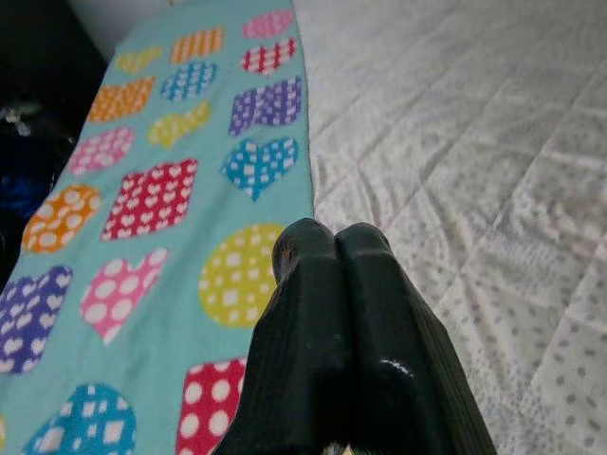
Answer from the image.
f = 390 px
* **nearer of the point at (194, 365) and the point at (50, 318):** the point at (194, 365)
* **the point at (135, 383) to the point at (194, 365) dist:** 6.5 cm
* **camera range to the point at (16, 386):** 41.6 cm
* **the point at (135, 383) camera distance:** 38.7 cm
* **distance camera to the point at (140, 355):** 40.6 cm
